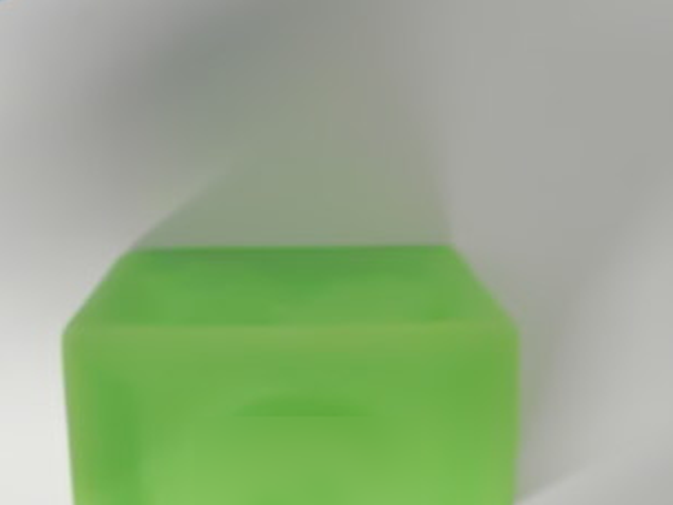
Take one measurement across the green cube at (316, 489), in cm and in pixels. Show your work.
Actual span ≈ 5.3 cm
Opposite edges: (76, 489), (512, 489)
Apparent span = 512 − 76 = 436 px
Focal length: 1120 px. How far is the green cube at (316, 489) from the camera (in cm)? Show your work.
Distance = focal length × actual span ÷ apparent span = 1120 × 5.3 ÷ 436 = 13.6 cm
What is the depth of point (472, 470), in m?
0.136
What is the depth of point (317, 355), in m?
0.132
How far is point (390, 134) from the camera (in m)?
0.175
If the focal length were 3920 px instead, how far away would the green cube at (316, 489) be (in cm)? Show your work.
Distance = focal length × actual span ÷ apparent span = 3920 × 5.3 ÷ 436 = 47.7 cm
